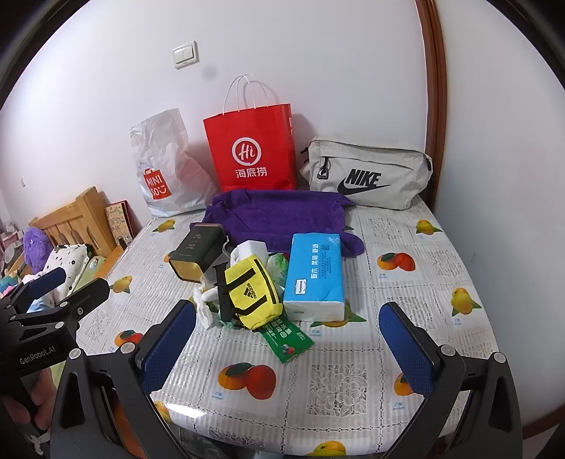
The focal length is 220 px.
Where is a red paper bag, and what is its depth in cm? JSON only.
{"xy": [251, 142], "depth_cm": 53.9}
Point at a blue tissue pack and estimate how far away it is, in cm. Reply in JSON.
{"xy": [314, 281], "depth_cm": 31.3}
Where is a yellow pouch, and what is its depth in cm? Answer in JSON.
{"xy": [254, 295], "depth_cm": 31.8}
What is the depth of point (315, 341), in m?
0.295
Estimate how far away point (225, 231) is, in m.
0.466
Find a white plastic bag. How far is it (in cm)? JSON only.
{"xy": [175, 185], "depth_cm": 54.6}
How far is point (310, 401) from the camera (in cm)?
22.1
